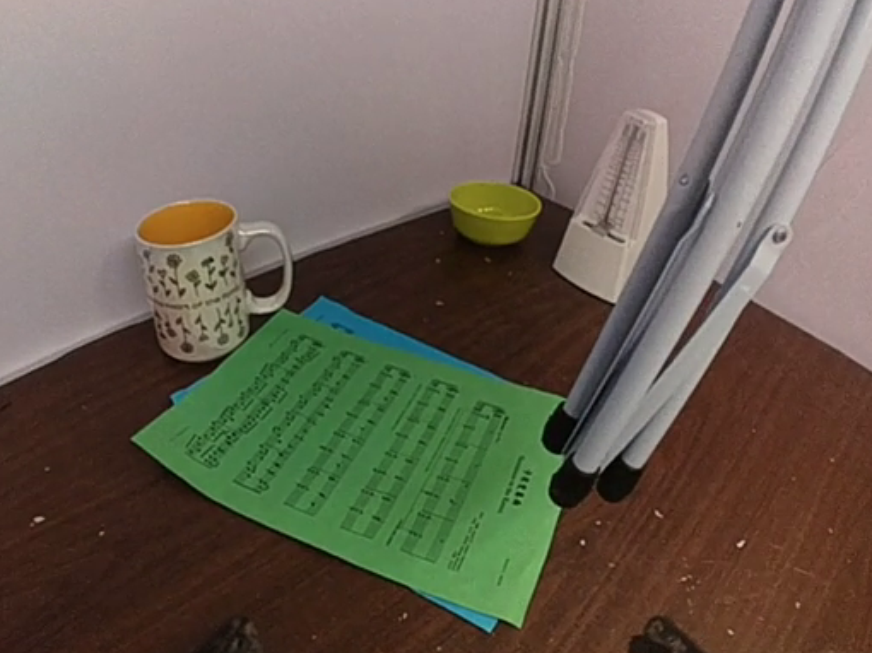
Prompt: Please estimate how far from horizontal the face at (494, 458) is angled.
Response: ~2 degrees

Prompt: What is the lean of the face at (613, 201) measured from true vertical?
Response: ~6 degrees

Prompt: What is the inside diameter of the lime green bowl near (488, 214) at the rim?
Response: ~10.6 centimetres

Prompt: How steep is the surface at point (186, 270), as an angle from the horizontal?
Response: ~88 degrees

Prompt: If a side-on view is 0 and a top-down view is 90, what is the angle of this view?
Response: ~36 degrees

